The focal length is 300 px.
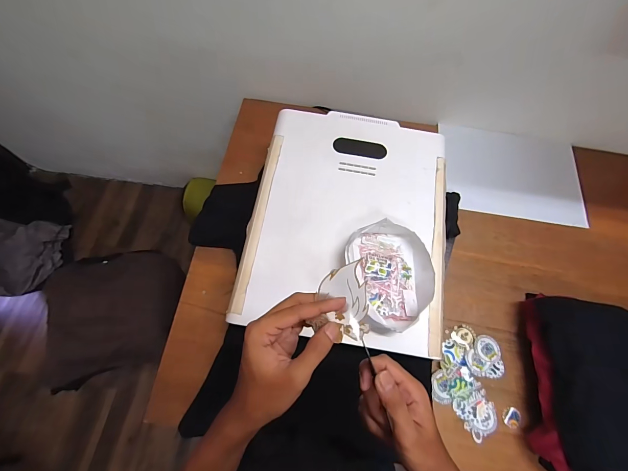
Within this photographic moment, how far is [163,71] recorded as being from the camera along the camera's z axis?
4.962 ft

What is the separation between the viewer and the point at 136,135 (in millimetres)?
1620

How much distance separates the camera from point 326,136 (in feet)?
2.294

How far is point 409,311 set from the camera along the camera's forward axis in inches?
22.30

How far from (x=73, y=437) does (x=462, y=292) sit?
1595 mm

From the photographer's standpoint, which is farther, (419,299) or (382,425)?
(419,299)

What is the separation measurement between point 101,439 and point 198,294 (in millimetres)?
1086

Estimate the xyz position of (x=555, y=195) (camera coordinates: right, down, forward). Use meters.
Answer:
(0.710, -0.116, 0.890)

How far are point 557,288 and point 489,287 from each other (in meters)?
0.176

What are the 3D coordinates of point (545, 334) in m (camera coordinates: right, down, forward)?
(0.494, 0.211, 0.645)

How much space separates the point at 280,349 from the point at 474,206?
3.068 feet

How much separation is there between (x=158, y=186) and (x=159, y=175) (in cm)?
6.3

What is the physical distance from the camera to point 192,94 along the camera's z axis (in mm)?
1640

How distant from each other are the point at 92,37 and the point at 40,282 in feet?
3.875

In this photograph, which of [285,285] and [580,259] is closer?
[285,285]

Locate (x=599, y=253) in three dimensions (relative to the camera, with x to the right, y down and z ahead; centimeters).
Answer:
(76.7, 4.9, 81.3)

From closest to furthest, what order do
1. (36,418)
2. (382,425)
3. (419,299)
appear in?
(382,425) < (419,299) < (36,418)

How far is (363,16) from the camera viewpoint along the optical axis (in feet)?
3.385

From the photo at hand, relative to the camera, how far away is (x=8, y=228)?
152.1 centimetres

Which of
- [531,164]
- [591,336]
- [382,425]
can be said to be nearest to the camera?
[382,425]

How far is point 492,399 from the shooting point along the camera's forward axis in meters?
0.674

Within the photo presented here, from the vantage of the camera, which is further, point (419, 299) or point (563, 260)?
point (563, 260)

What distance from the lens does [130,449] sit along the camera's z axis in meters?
1.245
